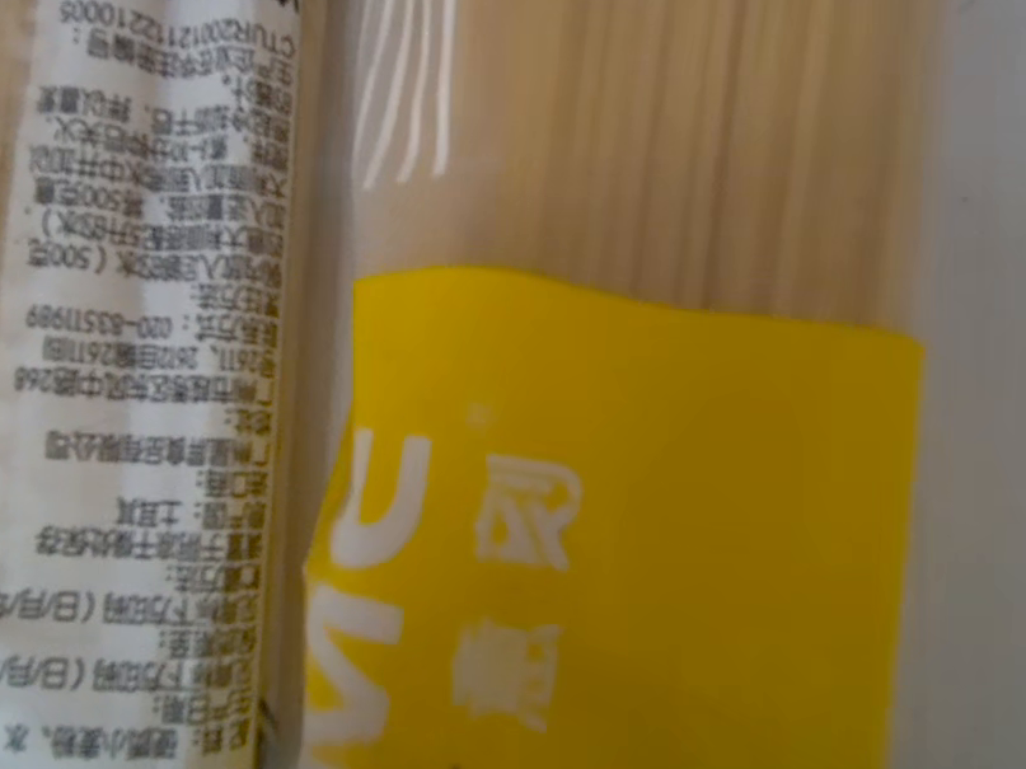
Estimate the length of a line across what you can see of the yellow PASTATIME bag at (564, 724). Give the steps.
Physical size ≈ 5.4 cm
Opposite edges: (307, 702), (885, 752)
Size in the image = √((885 − 307)² + (752 − 702)²) = 580 px
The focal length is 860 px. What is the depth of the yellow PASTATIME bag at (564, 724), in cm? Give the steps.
Depth = focal length × physical size ÷ size in the image = 860 × 5.4 ÷ 580 = 8.0 cm
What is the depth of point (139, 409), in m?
0.12
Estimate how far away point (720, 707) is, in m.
0.07
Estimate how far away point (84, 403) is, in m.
0.11
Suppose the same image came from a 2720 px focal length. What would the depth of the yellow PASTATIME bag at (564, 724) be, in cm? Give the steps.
Depth = focal length × physical size ÷ size in the image = 2720 × 5.4 ÷ 580 = 25.3 cm
